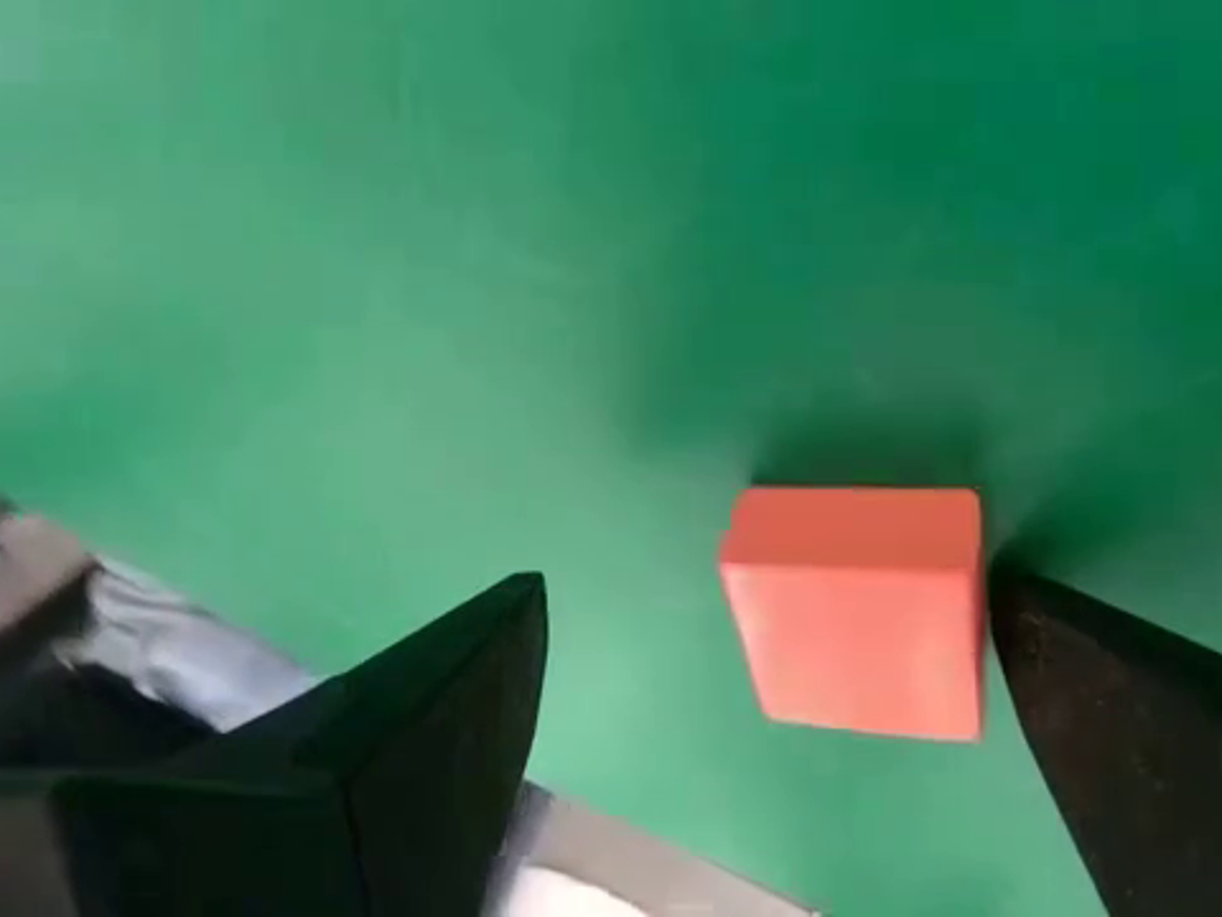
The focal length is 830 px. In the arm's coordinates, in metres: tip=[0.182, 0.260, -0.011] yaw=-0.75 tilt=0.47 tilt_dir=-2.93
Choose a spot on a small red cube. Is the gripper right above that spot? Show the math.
Small red cube: at (856, 612)
Spot straight below the gripper: (773, 601)
Gap right in the picture ≈ 0.010 m
Gap up in the picture ≈ 0.007 m
Picture right, in the arm's axes = (cos(yaw), sin(yaw)) = (cos(-0.75), sin(-0.75)) = (0.732, -0.682)
Picture up, in the arm's axes = (-sin(yaw), cos(yaw)) = (0.682, 0.732)
Move = gap right × picture right + gap up × picture up = 0.010 × (0.732, -0.682) + 0.007 × (0.682, 0.732) = (0.012, -0.002) m
Goal = tip + move = (0.182, 0.260) + (0.012, -0.002) = (0.194, 0.258) m
Distance to move = √(0.012² + (-0.002)²) = 0.012 m
Lined up (within 0.02 m)? 0.012 < 0.02, so yes
